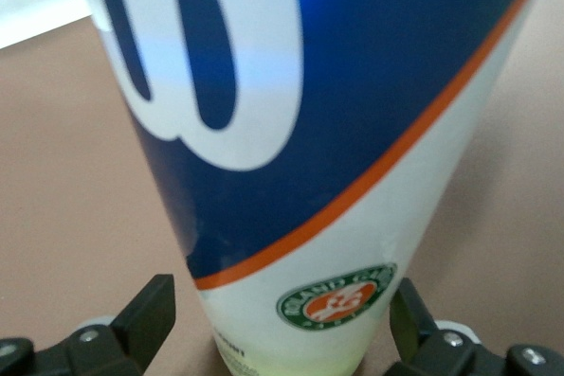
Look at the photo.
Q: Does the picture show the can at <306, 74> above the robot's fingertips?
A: yes
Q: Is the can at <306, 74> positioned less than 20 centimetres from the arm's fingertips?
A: yes
